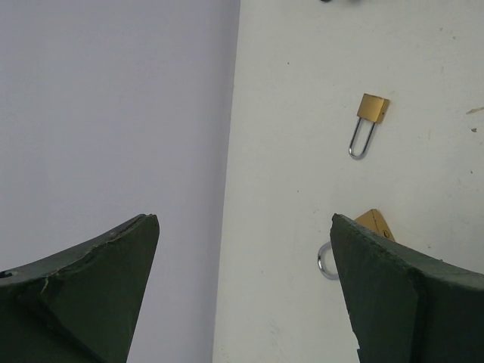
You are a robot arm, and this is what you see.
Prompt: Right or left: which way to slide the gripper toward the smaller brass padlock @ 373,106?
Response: Right

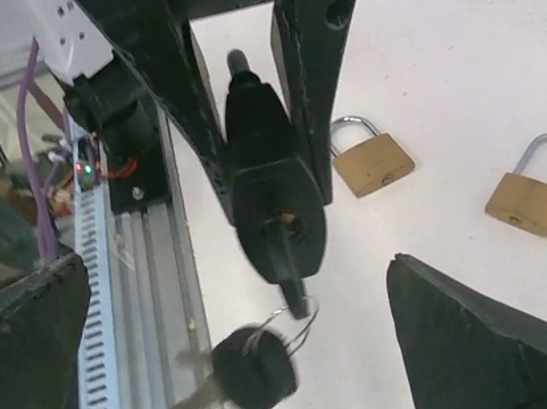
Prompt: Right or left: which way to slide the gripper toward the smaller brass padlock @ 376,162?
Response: Right

